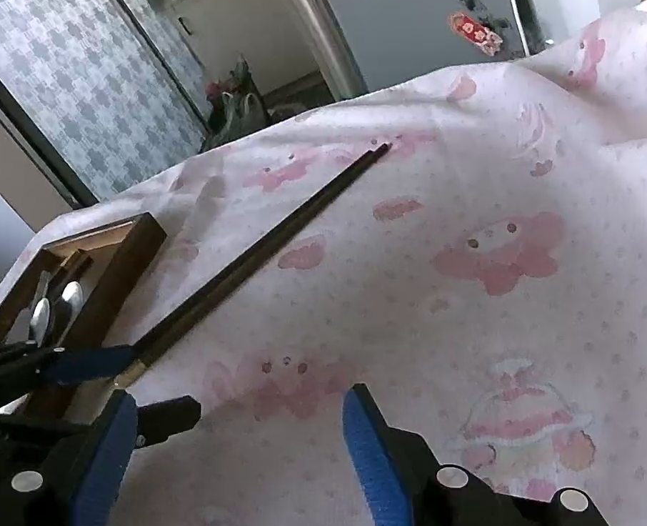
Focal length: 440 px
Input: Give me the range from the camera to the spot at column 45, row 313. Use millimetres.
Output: Its depth is about 297 millimetres.
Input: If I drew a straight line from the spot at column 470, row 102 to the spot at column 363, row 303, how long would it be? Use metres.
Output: ~0.192 metres
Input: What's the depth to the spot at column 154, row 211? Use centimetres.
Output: About 39.6 centimetres from the camera.
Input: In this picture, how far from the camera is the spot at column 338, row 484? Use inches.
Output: Estimated at 6.2 inches.
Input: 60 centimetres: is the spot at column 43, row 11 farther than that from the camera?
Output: yes
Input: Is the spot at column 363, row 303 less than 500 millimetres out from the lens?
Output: yes
